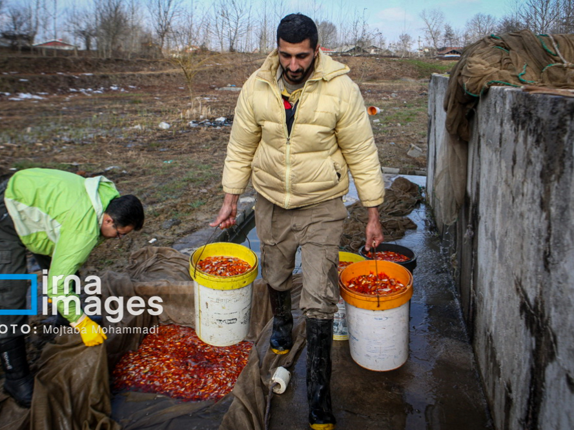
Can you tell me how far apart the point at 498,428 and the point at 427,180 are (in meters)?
4.97

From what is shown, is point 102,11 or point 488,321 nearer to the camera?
point 488,321

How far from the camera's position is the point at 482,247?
3.22 meters

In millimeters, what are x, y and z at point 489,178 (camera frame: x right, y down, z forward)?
(1312, -234, 3024)

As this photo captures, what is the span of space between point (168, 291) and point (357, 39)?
43.6 m

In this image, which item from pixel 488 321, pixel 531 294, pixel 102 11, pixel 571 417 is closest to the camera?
pixel 571 417

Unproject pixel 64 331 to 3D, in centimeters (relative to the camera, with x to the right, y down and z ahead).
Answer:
(-161, 84, 337)

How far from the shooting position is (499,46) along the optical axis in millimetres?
3367

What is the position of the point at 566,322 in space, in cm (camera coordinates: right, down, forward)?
(97, 37, 163)

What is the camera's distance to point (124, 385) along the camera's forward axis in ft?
10.9

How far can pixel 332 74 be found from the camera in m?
2.63

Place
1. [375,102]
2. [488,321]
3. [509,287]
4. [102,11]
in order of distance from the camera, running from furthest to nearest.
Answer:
[102,11] → [375,102] → [488,321] → [509,287]

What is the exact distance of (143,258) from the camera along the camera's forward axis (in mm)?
4677

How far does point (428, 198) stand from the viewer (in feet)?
22.6

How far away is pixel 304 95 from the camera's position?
263cm

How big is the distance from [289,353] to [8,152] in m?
8.85

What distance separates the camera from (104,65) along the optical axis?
104ft

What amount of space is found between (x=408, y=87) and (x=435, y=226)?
79.0ft

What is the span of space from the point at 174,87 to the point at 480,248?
2726 centimetres

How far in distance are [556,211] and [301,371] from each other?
2.03m

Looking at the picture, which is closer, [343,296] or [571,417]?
[571,417]

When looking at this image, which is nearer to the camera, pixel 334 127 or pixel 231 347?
pixel 334 127

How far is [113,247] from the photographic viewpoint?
529 centimetres
